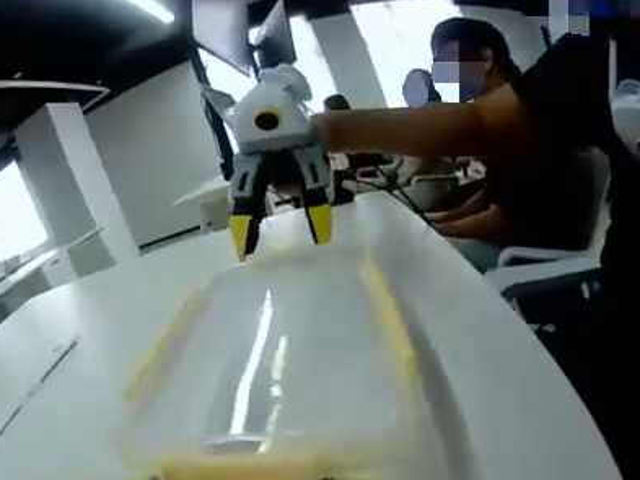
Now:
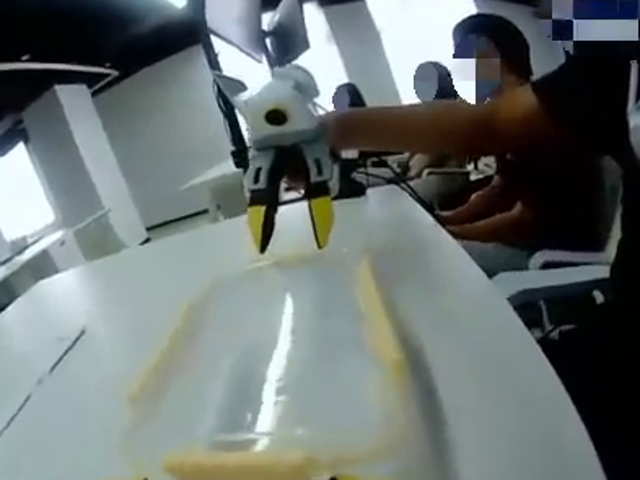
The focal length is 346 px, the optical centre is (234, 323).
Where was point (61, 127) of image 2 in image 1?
[53, 146]
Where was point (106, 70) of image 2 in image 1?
[98, 88]
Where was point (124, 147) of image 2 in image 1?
[116, 165]
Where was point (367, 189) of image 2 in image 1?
[357, 195]
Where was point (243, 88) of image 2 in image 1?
[231, 102]
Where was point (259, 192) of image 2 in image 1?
[244, 200]
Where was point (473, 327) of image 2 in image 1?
[469, 317]
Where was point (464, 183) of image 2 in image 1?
[454, 188]
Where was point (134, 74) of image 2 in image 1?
[125, 91]
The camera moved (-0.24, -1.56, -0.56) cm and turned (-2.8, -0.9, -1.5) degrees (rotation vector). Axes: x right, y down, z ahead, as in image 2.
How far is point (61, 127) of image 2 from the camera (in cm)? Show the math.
In image 1: (53, 146)
Lens distortion: too large to triangulate
Estimated depth ≈ 358.8 cm
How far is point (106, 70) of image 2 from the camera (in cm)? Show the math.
In image 1: (98, 88)
Lens distortion: too large to triangulate
Estimated depth ≈ 383.1 cm
